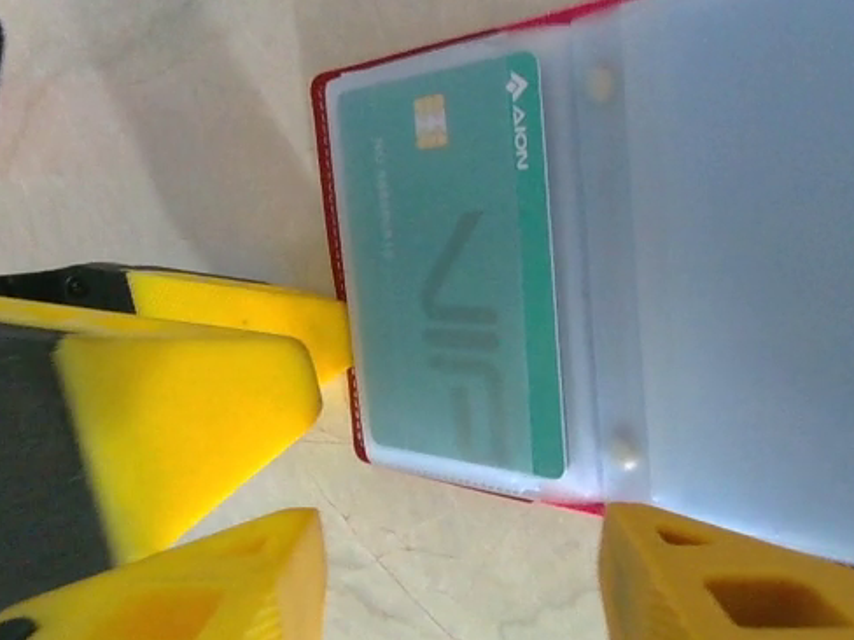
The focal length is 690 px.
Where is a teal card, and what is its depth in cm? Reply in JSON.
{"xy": [443, 147], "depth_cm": 14.5}
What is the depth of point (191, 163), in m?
0.225
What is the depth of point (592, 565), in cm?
15.0
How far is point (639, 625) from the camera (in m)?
0.074
